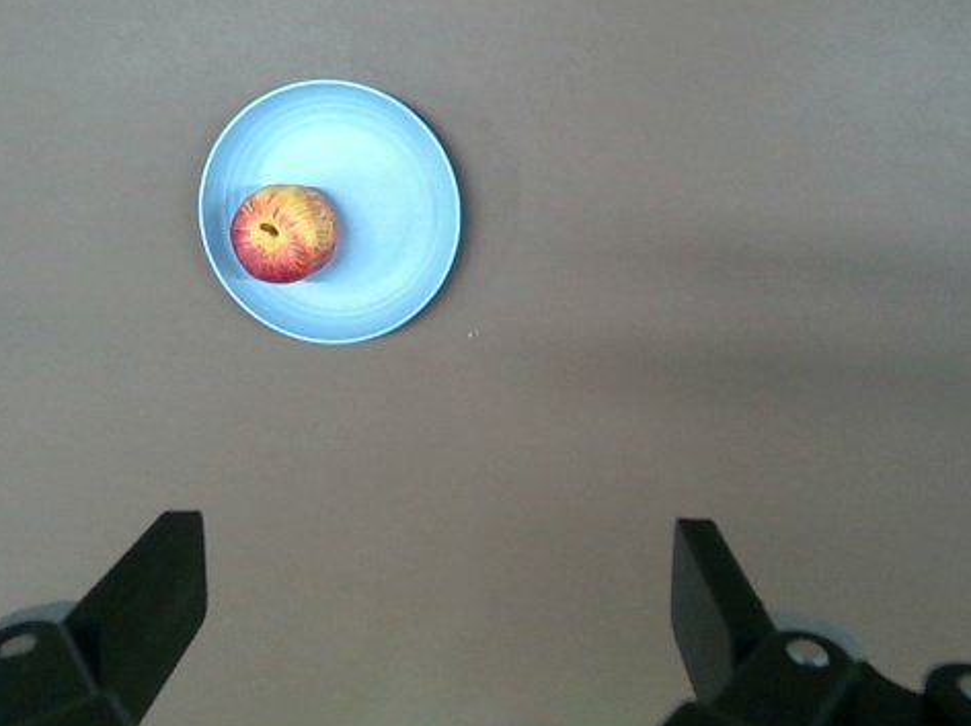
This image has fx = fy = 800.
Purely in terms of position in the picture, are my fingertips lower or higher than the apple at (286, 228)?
The fingertips are lower in the picture.
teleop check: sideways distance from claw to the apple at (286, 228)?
Best guess: 13.5 centimetres to the left.
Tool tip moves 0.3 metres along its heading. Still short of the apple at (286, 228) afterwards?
Yes.
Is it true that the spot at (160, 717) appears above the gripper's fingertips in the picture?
No.
